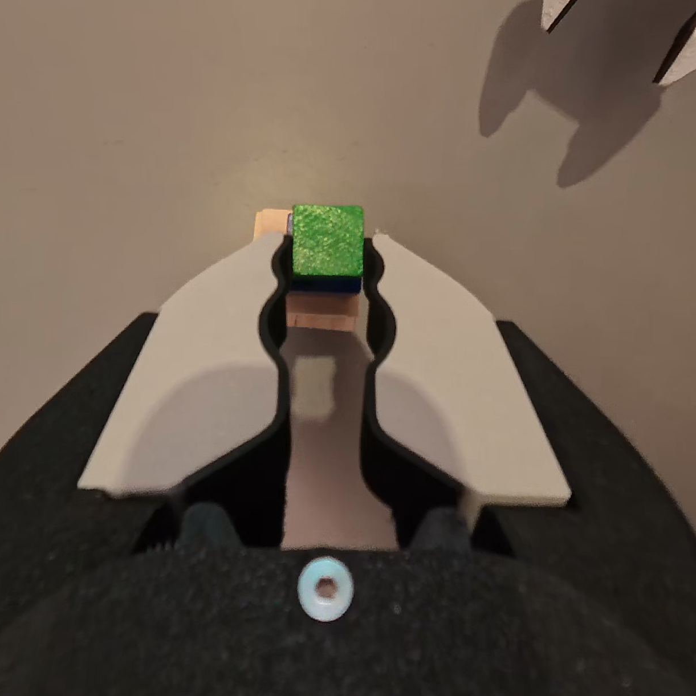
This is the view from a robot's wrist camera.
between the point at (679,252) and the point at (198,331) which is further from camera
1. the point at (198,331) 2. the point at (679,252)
2
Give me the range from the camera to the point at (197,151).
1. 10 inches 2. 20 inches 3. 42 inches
1
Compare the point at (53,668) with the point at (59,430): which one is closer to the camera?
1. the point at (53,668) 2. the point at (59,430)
1
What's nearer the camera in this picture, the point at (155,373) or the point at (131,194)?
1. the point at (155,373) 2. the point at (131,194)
1
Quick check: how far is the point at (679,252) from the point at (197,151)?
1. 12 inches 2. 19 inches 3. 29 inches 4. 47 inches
1
